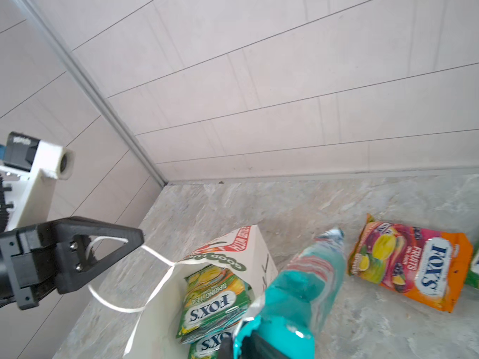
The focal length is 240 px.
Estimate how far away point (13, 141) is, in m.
0.225
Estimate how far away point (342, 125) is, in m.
0.542
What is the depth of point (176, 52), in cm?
56.3
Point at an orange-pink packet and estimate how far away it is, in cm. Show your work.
Location: (411, 261)
Edges: (397, 292), (423, 228)
Size in the image = √((423 - 397)² + (292 - 228)²) = 69 px
Real size ≈ 11.9 cm
Depth = focal length × real size / size in the image = 240 × 11.9 / 69 = 41.4 cm
